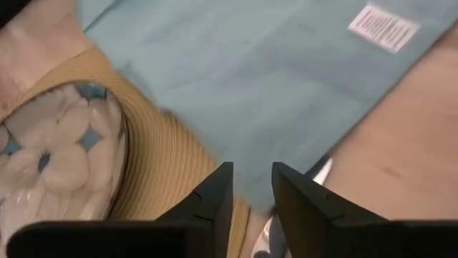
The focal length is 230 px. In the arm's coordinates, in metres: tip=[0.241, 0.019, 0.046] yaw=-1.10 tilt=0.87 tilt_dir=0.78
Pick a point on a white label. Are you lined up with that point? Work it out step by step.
White label: at (385, 29)
Going straight down, the gripper lands at: (274, 193)
Offset right in the image ~ 0.100 m
Offset up in the image ~ 0.125 m
Image right, in the arm's axes = (cos(yaw), sin(yaw)) = (cos(-1.10), sin(-1.10)) = (0.454, -0.891)
Image up, in the arm's axes = (-sin(yaw), cos(yaw)) = (0.891, 0.454)
Move = offset right * image right + offset up * image up = 0.100 * (0.454, -0.891) + 0.125 * (0.891, 0.454) = (0.157, -0.032) m
Goal = tip + move = (0.241, 0.019) + (0.157, -0.032) = (0.398, -0.013) m
Length of the move = sqrt(0.157**2 + (-0.032)**2) = 0.160 m
Lined up (within 0.02 m)? 0.160 >= 0.02, so no
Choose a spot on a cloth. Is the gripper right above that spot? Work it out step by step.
Cloth: at (256, 67)
Going straight down, the gripper lands at: (274, 193)
Offset right in the image ~ -0.007 m
Offset up in the image ~ 0.114 m
Image right, in the arm's axes = (cos(yaw), sin(yaw)) = (cos(-1.10), sin(-1.10)) = (0.454, -0.891)
Image up, in the arm's axes = (-sin(yaw), cos(yaw)) = (0.891, 0.454)
Move = offset right * image right + offset up * image up = -0.007 * (0.454, -0.891) + 0.114 * (0.891, 0.454) = (0.098, 0.058) m
Goal = tip + move = (0.241, 0.019) + (0.098, 0.058) = (0.339, 0.077) m
Length of the move = sqrt(0.098**2 + 0.058**2) = 0.114 m
Lined up (within 0.02 m)? 0.114 >= 0.02, so no
